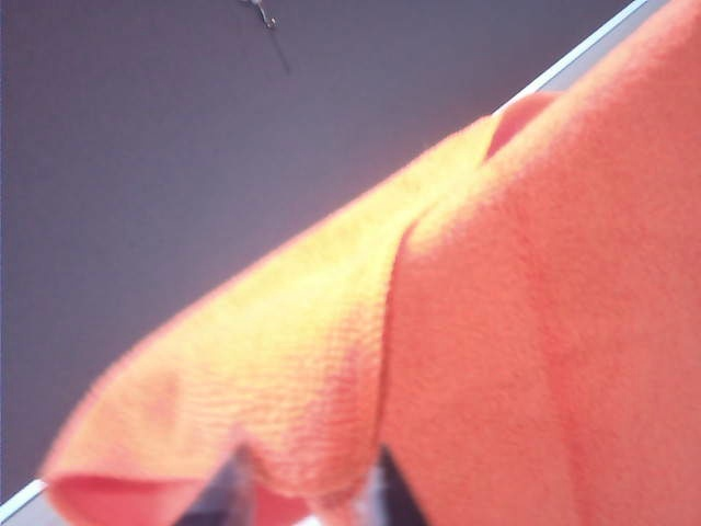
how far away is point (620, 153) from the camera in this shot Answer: 0.146 m
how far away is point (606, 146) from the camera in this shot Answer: 0.144 m
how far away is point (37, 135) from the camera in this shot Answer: 0.295 m
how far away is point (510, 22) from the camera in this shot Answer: 0.526 m
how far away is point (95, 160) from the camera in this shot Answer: 0.320 m
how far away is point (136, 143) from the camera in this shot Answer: 0.332 m
